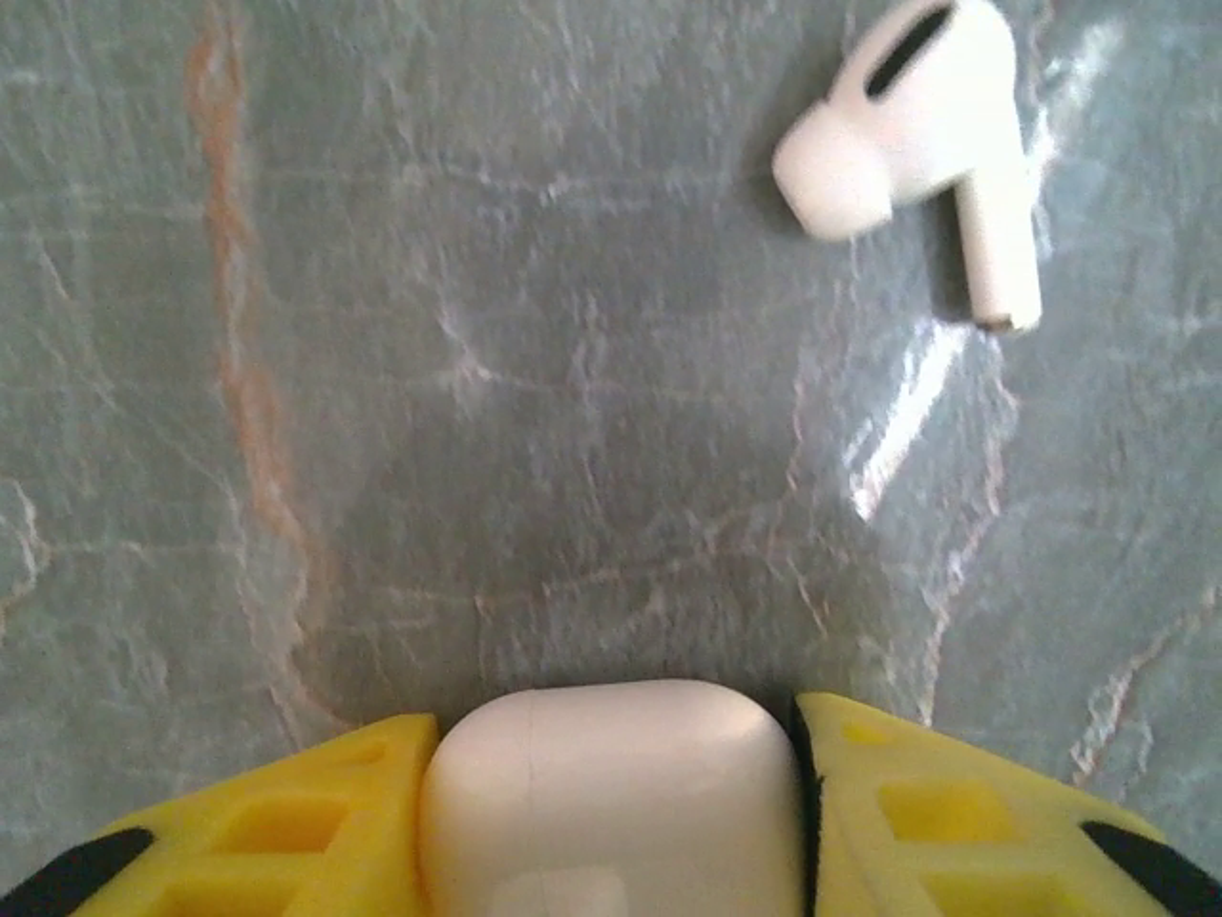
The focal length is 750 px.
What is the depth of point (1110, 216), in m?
0.078
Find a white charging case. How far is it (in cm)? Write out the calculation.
Position in the image: (646, 797)
Edge pixels: (422, 798), (799, 798)
Apparent size = 799 - 422 = 377 px
Actual size: about 3.9 cm
Distance = focal length * actual size / apparent size = 750 * 3.9 / 377 = 7.8 cm
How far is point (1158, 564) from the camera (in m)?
0.090
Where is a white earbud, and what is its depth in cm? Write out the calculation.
Position in the image: (919, 115)
Edge pixels: (778, 180), (1022, 160)
Apparent size = sqrt((1022 - 778)^2 + (180 - 160)^2) = 245 px
Actual size: about 2.3 cm
Distance = focal length * actual size / apparent size = 750 * 2.3 / 245 = 7.0 cm
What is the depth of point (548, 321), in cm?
8.1
